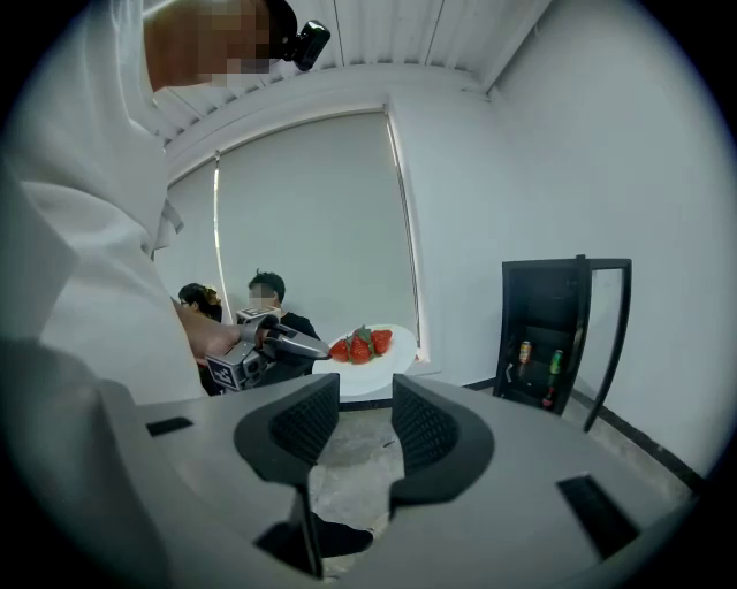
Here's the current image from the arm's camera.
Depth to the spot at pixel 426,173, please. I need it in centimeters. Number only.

107.5

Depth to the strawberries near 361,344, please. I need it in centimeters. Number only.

25.8

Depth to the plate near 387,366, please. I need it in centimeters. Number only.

23.3

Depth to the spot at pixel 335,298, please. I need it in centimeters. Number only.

134.2

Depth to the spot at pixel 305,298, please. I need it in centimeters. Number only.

134.9

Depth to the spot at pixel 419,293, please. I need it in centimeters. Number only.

126.6

